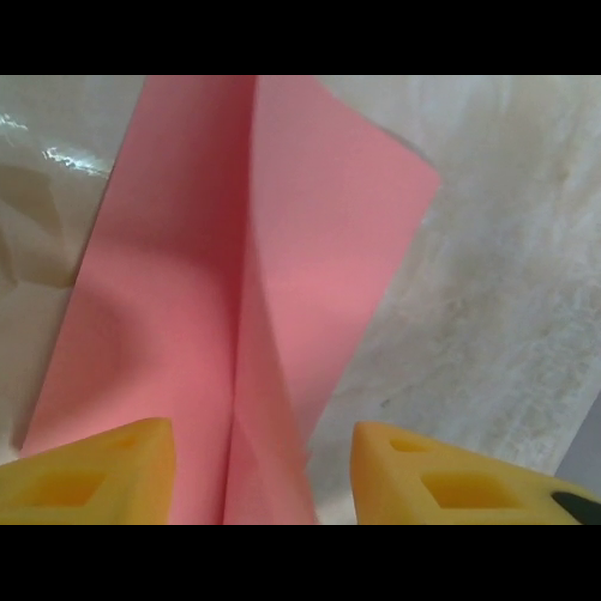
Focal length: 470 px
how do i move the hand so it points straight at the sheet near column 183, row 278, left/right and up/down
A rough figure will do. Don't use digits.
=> two centimetres to the left / two centimetres up
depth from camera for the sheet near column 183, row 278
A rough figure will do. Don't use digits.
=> eleven centimetres
